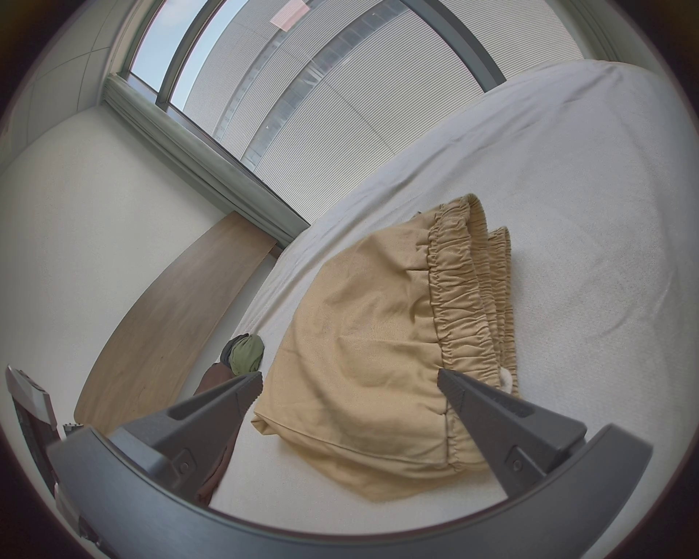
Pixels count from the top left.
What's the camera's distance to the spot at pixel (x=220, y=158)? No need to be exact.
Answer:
It's roughly 91 cm from the lens.
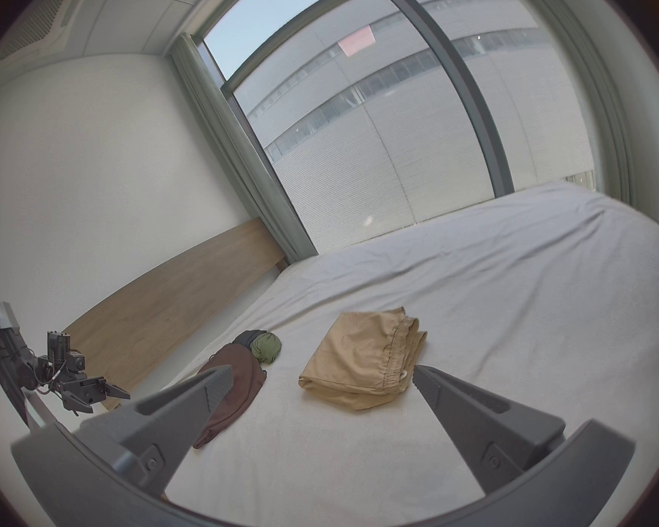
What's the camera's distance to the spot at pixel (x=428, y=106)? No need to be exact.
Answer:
It's roughly 90 cm from the lens.
